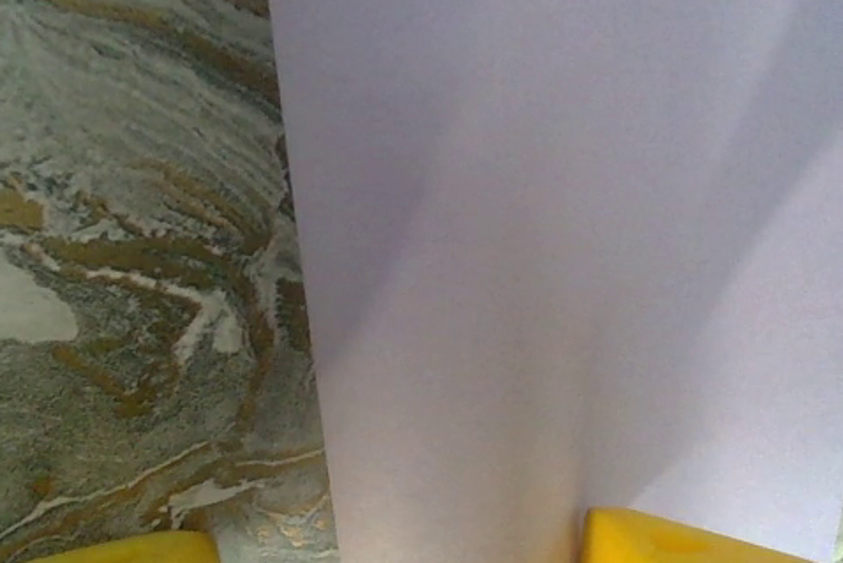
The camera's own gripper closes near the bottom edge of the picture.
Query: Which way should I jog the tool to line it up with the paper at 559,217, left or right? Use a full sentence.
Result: The paper at 559,217 lies to the gripper's right.
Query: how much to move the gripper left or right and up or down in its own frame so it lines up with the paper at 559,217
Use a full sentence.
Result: Go 0.022 m right and 0.043 m up.
